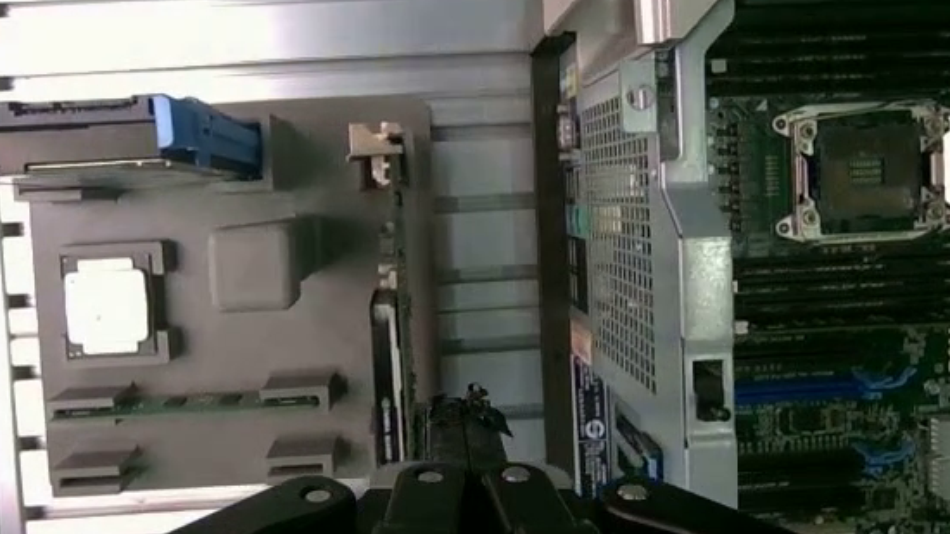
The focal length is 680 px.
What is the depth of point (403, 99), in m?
0.37
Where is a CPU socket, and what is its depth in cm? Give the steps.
Position in the image: (869, 161)
Opposite edges: (868, 104), (872, 241)
Apparent size = sqrt((872 - 868)^2 + (241 - 104)^2) = 137 px
Physical size ≈ 7.3 cm
Distance from the camera = focal length * physical size / apparent size = 680 * 7.3 / 137 = 36.2 cm
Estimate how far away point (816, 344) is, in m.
0.37
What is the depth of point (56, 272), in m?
0.36
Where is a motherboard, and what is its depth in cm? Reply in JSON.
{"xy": [845, 114], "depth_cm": 36.0}
